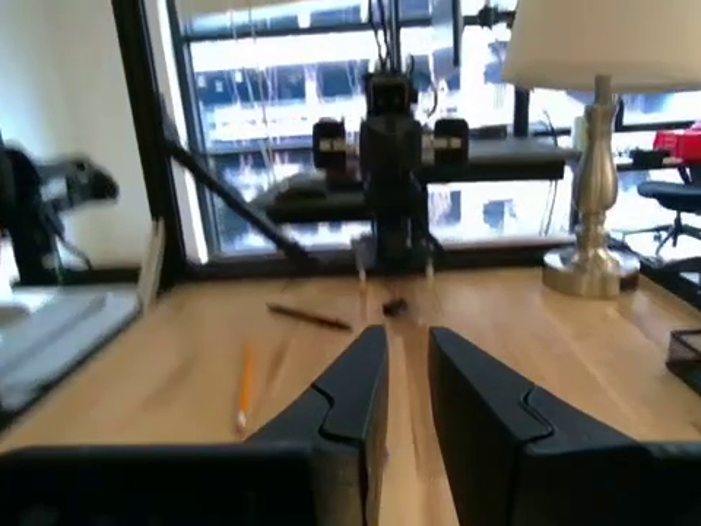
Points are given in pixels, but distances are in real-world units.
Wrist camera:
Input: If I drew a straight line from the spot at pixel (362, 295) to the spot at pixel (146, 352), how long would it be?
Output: Approx. 0.288 metres
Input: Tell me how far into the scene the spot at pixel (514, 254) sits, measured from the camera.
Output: Approx. 0.758 metres
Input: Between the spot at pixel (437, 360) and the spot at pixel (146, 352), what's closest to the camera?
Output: The spot at pixel (437, 360)
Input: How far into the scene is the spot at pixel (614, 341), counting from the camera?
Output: Approx. 0.499 metres
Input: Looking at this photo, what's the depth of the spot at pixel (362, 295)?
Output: Approx. 0.680 metres
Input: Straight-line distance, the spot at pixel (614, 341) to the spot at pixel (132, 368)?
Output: Approx. 0.522 metres
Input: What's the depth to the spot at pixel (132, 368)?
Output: Approx. 0.522 metres
